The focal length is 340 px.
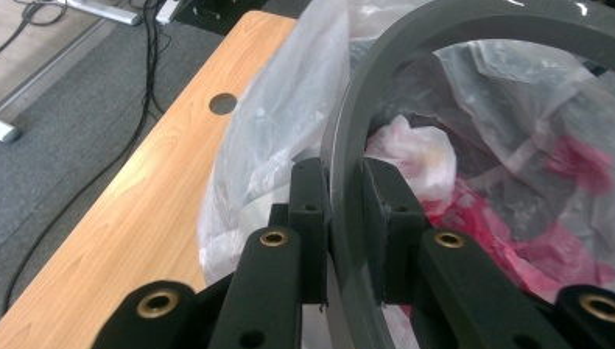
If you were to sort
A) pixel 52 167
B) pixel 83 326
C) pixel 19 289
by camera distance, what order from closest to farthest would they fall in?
pixel 83 326 → pixel 19 289 → pixel 52 167

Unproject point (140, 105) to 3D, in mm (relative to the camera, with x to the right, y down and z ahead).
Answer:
(-689, -287, 1391)

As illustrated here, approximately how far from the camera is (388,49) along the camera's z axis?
0.11 metres

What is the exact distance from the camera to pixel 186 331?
5.6 cm

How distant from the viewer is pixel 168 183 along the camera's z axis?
50.9cm

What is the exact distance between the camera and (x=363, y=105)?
100mm

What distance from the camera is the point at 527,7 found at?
0.438ft

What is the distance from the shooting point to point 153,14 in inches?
65.91

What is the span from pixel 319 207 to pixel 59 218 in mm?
1386

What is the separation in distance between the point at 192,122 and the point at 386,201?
0.54 metres

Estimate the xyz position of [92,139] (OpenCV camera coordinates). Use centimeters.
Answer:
(-84.2, -13.8, 131.7)

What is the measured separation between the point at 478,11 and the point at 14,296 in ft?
4.59

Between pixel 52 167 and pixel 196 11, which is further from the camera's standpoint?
pixel 196 11

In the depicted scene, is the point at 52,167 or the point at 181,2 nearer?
the point at 52,167

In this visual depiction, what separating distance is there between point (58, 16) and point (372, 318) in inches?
87.90

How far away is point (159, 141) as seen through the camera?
1.801ft

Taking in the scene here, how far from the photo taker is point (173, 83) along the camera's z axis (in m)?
1.44

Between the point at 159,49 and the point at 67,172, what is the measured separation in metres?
0.68

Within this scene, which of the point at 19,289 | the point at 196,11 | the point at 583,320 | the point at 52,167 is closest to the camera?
the point at 583,320

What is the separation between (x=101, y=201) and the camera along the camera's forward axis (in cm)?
49.9

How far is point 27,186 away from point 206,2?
3.640 feet

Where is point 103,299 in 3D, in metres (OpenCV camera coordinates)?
(-0.260, 0.160, 0.430)

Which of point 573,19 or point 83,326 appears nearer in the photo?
point 573,19
